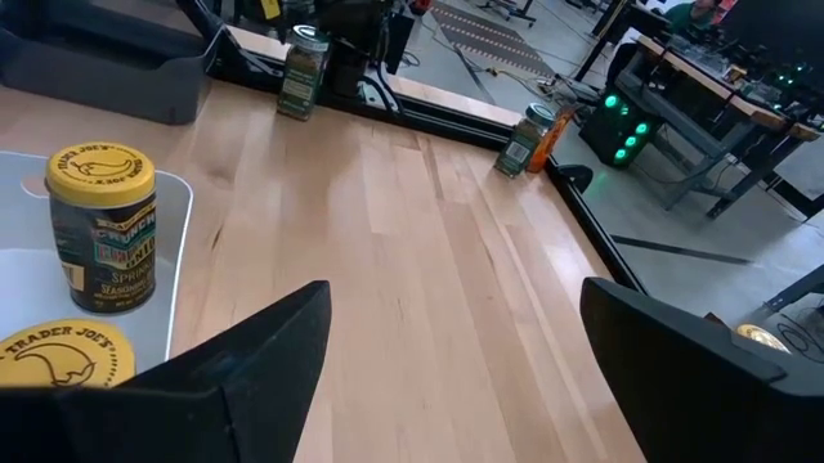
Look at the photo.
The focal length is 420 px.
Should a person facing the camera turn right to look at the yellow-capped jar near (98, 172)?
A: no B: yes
B
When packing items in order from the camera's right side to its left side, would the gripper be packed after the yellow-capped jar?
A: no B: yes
A
